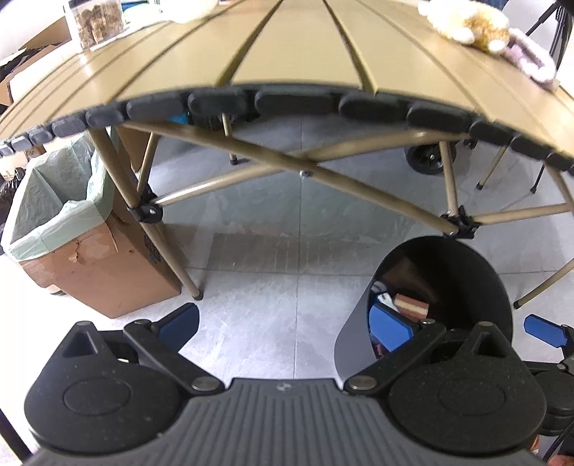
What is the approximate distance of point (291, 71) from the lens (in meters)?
0.10

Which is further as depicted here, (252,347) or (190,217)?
(190,217)

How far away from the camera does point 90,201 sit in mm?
272

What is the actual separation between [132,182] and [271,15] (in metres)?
0.24

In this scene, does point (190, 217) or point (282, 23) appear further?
point (190, 217)

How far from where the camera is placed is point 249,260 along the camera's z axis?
0.61 metres

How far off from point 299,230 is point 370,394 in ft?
1.96

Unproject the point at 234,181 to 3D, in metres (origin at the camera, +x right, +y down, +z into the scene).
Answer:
(-0.051, -0.058, 0.258)

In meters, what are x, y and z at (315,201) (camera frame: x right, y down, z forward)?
(0.078, -0.098, 0.699)

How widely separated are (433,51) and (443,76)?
0.196 ft

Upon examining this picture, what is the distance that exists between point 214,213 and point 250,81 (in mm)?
614

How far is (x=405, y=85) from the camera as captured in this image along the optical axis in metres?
0.10

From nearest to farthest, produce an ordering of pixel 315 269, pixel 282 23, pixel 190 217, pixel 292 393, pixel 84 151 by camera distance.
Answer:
1. pixel 292 393
2. pixel 282 23
3. pixel 84 151
4. pixel 315 269
5. pixel 190 217

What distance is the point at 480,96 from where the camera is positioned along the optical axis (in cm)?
10.0

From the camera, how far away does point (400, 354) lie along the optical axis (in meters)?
0.07

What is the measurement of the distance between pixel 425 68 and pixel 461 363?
0.14m

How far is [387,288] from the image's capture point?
18.05 inches

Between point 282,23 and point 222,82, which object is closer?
point 222,82

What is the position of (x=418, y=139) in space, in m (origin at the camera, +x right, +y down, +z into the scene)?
(0.110, -0.083, 0.192)

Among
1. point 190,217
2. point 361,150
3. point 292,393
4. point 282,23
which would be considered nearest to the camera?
point 292,393

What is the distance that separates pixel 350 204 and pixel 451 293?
376 mm

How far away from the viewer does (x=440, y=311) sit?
0.42 metres

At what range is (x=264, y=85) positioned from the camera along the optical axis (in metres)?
0.09
